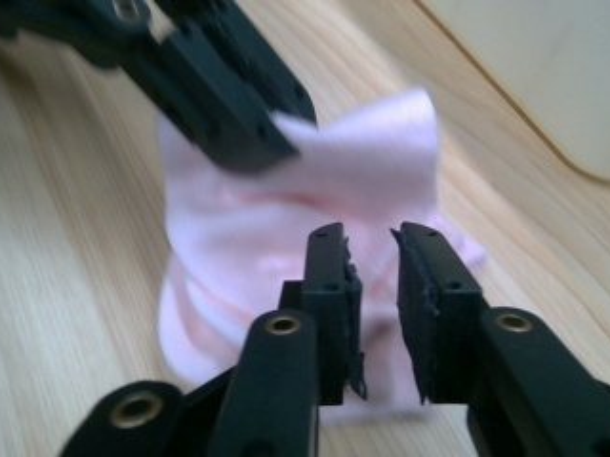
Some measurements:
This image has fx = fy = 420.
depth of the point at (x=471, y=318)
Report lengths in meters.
0.065
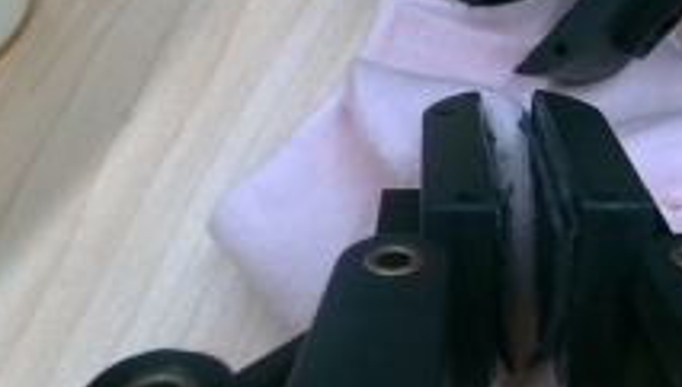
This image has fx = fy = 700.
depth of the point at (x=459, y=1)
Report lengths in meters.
0.161
